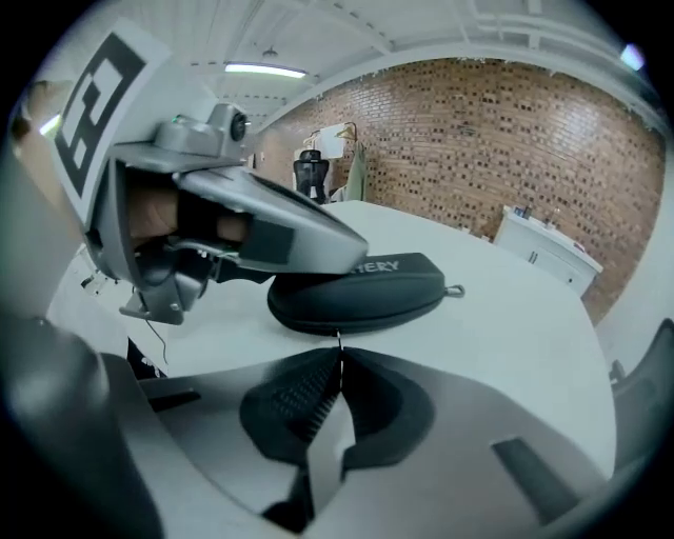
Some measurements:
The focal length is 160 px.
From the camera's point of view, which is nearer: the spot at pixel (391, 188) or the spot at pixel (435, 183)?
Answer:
Pretty sure it's the spot at pixel (435, 183).
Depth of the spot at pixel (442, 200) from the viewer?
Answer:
I'd say 159 cm.
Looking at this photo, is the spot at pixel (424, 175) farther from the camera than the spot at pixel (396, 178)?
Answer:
No
